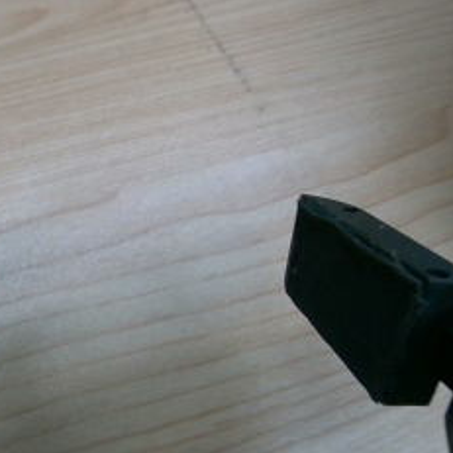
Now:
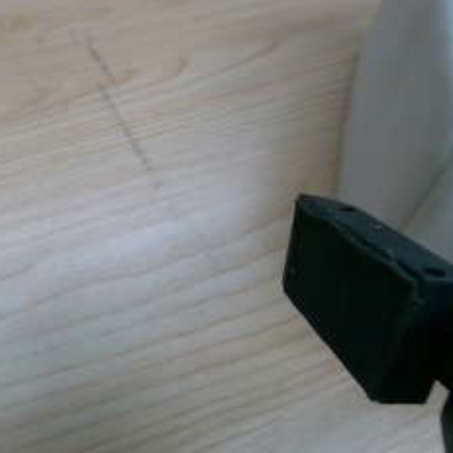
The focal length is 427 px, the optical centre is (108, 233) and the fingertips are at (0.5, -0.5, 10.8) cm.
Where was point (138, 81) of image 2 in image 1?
out of view
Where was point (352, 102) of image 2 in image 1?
out of view
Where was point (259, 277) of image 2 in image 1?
[395, 219]
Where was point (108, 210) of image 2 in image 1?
[205, 134]
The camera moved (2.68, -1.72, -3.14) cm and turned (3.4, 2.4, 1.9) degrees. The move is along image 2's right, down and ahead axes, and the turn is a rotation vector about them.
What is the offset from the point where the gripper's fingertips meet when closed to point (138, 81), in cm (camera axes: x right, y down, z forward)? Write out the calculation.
In image 1: out of view, so can't triangulate
Depth by eye ~ 23.0 cm
Right of the camera = (x - centre x) * depth / focal length = (138 - 108) * 23.0 / 427 = 1.6 cm
Down from the camera = (y - centre y) * depth / focal length = (81 - 233) * 23.0 / 427 = -8.2 cm
From the fingertips = (right, down, depth) - fingertips = (1.6, -8.2, 23.0) - (0.5, -0.5, 10.8) = (1.1, -7.7, 12.2) cm
Is that point where the fingertips would close? no
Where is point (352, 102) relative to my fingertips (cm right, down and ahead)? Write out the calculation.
In image 1: out of view, so can't triangulate
Depth by eye ~ 22.4 cm
Right of the camera = (x - centre x) * depth / focal length = (352 - 108) * 22.4 / 427 = 12.8 cm
Down from the camera = (y - centre y) * depth / focal length = (102 - 233) * 22.4 / 427 = -6.9 cm
From the fingertips = (right, down, depth) - fingertips = (12.8, -6.9, 22.4) - (0.5, -0.5, 10.8) = (12.3, -6.4, 11.6) cm
Is that point where the fingertips would close? no
